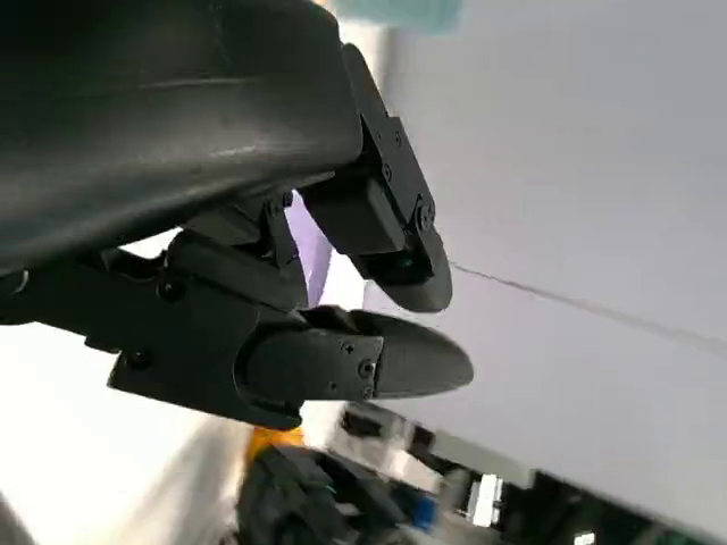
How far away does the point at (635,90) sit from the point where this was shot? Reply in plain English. It's roughly 494 millimeters from the lens.
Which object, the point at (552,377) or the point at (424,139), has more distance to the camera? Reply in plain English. The point at (552,377) is more distant.
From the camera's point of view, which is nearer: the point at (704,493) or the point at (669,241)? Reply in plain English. Closer: the point at (669,241)
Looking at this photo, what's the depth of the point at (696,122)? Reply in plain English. Its depth is about 488 millimeters.
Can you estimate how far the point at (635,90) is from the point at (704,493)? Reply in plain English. About 661 millimeters, straight-line.
